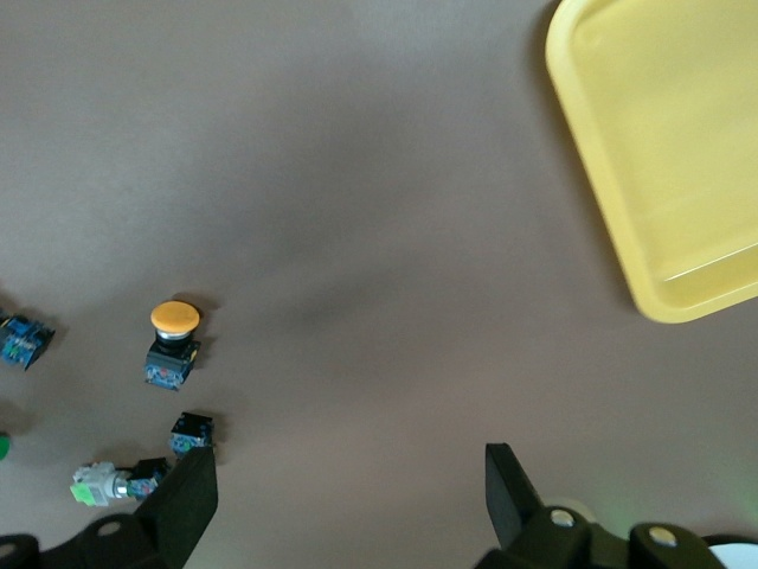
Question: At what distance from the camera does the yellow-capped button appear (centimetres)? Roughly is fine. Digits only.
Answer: 39

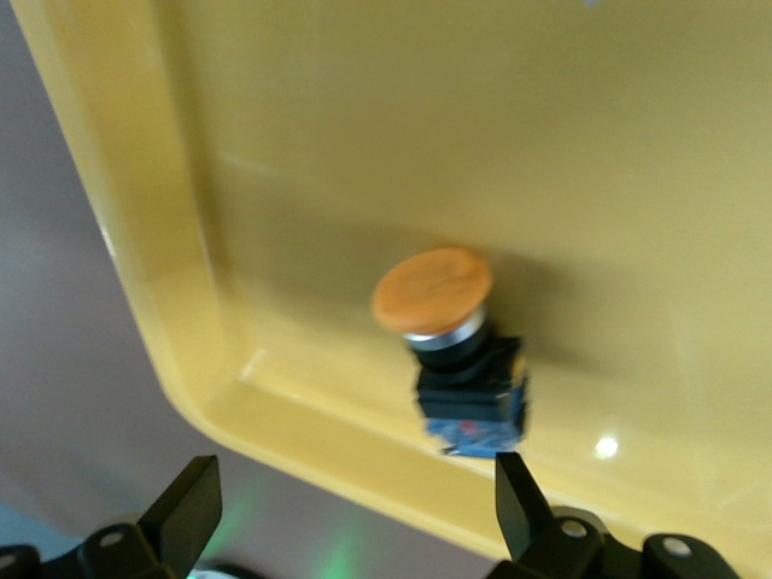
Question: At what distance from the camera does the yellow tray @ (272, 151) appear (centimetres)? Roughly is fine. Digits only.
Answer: 16

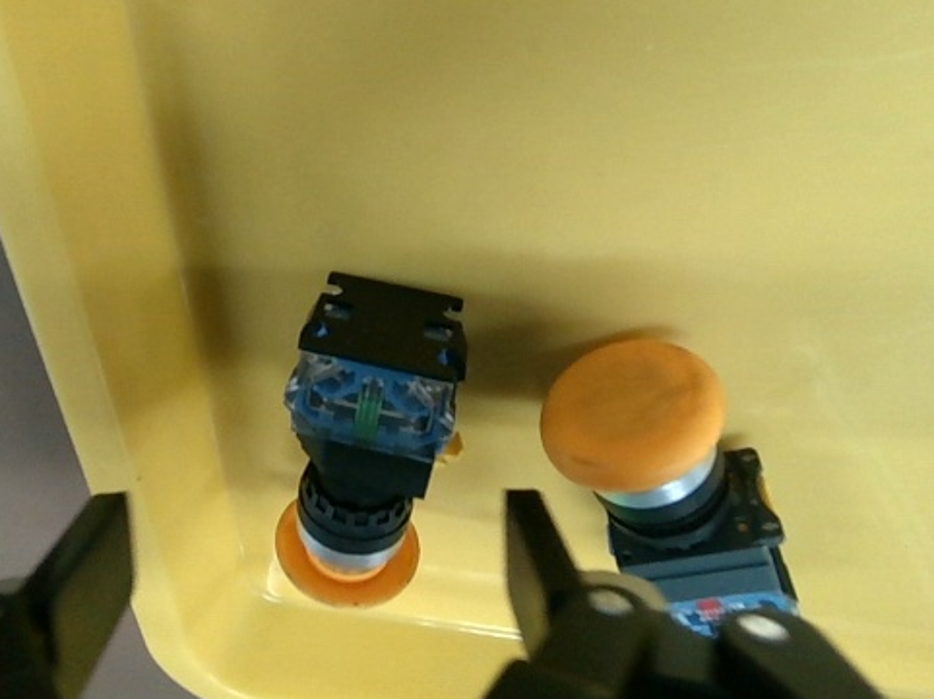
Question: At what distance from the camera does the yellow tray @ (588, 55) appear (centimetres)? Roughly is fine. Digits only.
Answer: 14

